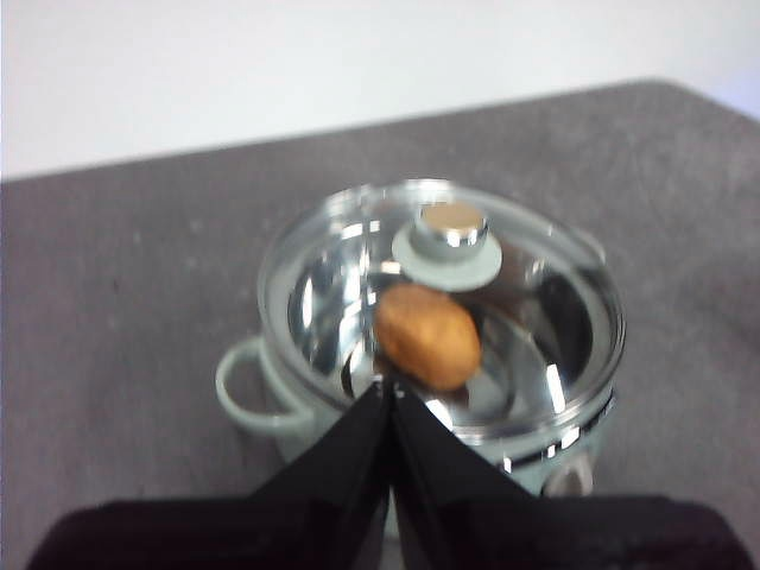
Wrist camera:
Query: How wide is the potato at pixel (425, 333), for grasping purposes in centimetres? Round it. Tell me briefly.
Result: Around 9 cm, I'd say.
Query: What distance is the lid at pixel (531, 282) from the camera at in centimetres? Round it. Tell me briefly.
Result: Around 42 cm.
